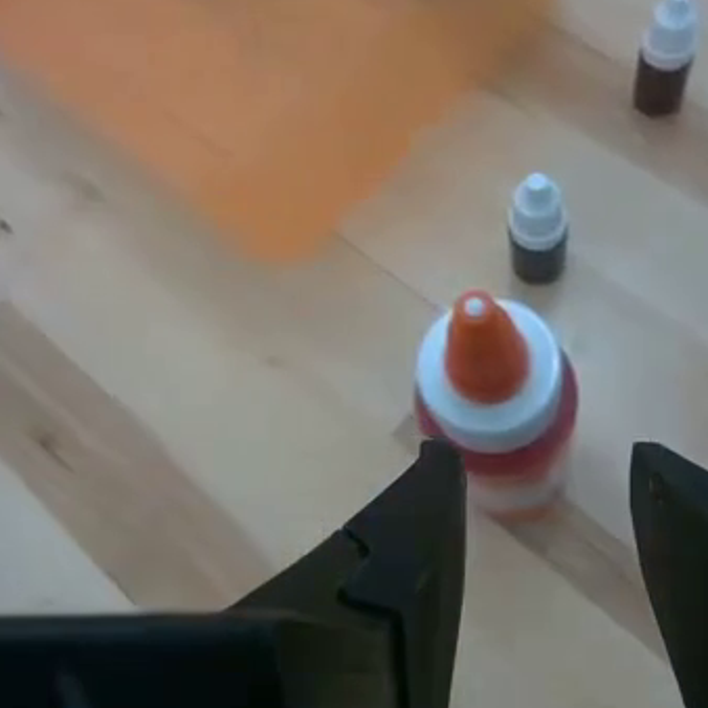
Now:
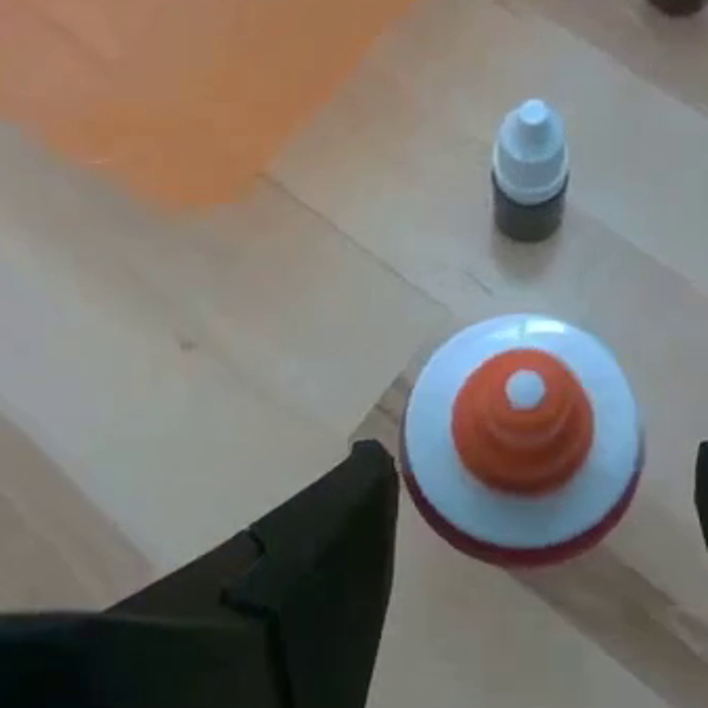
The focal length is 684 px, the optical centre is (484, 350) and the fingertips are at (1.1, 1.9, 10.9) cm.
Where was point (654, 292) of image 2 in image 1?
[638, 323]
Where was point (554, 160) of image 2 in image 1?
[554, 216]
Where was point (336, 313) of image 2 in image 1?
[384, 338]
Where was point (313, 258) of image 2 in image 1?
[369, 296]
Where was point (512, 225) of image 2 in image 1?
[524, 269]
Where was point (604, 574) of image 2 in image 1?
[589, 539]
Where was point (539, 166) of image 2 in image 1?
[543, 220]
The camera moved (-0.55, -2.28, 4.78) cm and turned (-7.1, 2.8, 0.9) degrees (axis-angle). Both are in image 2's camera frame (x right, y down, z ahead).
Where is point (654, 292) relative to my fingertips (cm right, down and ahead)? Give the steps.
In image 1: (638, 323)
Lens distortion: small
With the camera's turn undone = (638, 323) rotated by (7.1, -2.8, -0.9) degrees = (604, 236)
Parallax in y = 236 - 292 = -56 px
Pixels from centre = 236 - 350 = -114 px
Depth = (focal length * move down - pixels from centre * move ahead) / parallax = (684 * (-2.28) - (-114) * 4.78) / (-56) = (-1559.52 - (-544.92)) / (-56) = -1014.6 / (-56) = 18.1 cm
Right of the camera = (x - centre x) * depth / focal length = (654 - 484) * 18.1 / 684 = 4.5 cm
Down from the camera = (y - centre y) * depth / focal length = (292 - 350) * 18.1 / 684 = -1.5 cm
Offset = (right, down, depth) - fingertips = (4.5, -1.5, 18.1) - (1.1, 1.9, 10.9) = (3.4, -3.4, 7.2) cm
Would closing now pinch that exact spot? no
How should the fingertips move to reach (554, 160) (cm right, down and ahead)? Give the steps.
In image 1: (554, 216)
Lens distortion: small
With the camera's turn undone = (554, 216) rotated by (7.1, -2.8, -0.9) degrees = (519, 125)
Parallax in x = 519 - 554 = -35 px
Pixels from centre = 519 - 484 = 35 px
Depth = (focal length * move right - pixels from centre * move ahead) / parallax = (684 * (-0.55) - 35 * 4.78) / (-35) = (-376.2 - 167.3) / (-35) = -543.5 / (-35) = 15.5 cm
Right of the camera = (x - centre x) * depth / focal length = (554 - 484) * 15.5 / 684 = 1.6 cm
Down from the camera = (y - centre y) * depth / focal length = (160 - 350) * 15.5 / 684 = -4.3 cm
Offset = (right, down, depth) - fingertips = (1.6, -4.3, 15.5) - (1.1, 1.9, 10.9) = (0.5, -6.2, 4.6) cm
Would closing now pinch that exact spot? no
